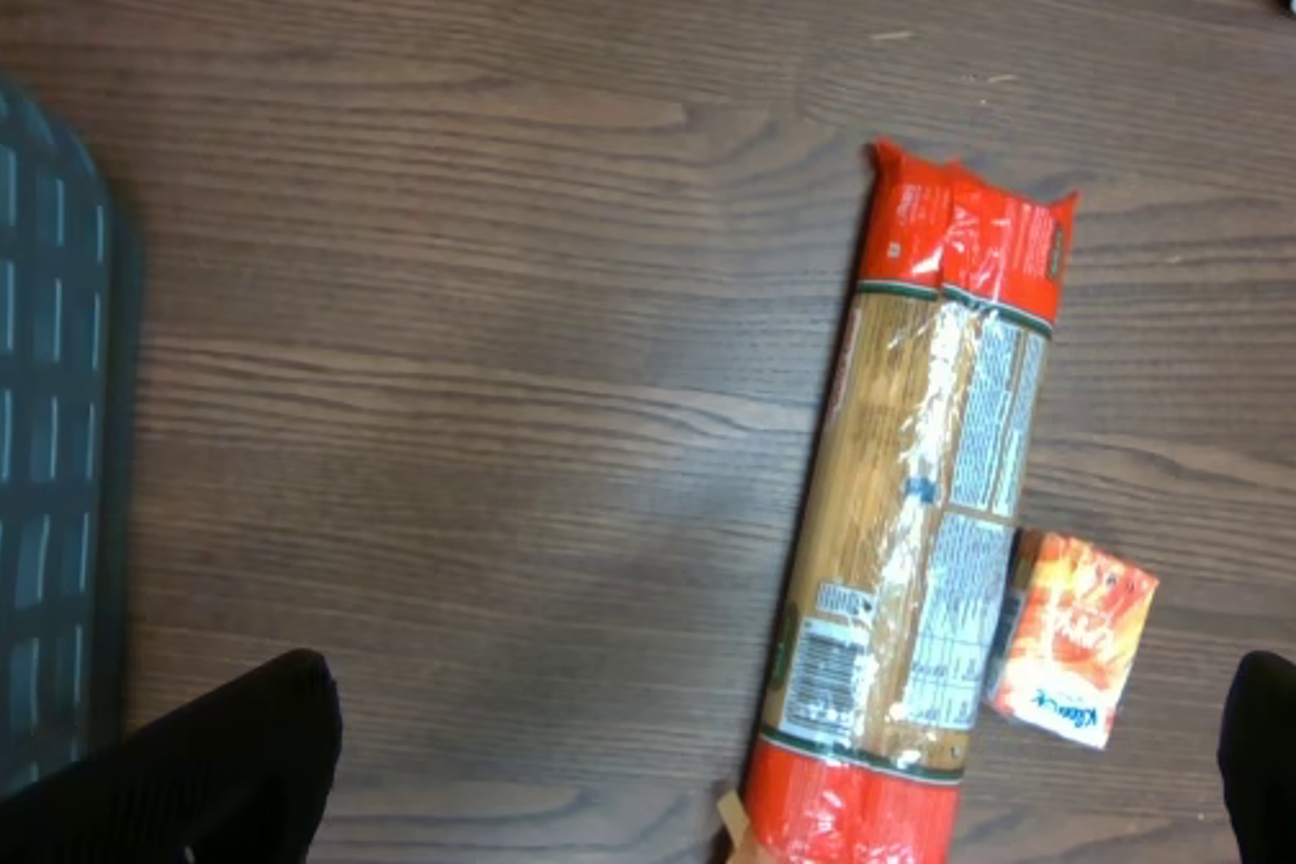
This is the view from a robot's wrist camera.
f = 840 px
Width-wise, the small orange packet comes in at 6 centimeters.
